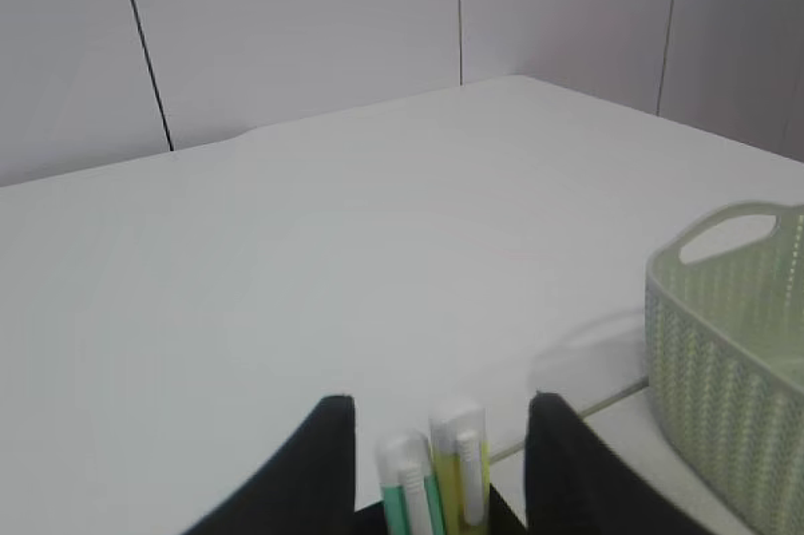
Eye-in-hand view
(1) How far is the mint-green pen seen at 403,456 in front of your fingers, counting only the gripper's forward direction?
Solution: about 0.046 metres
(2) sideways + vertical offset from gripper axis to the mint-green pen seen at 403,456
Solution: 0.009 metres left, then 0.038 metres down
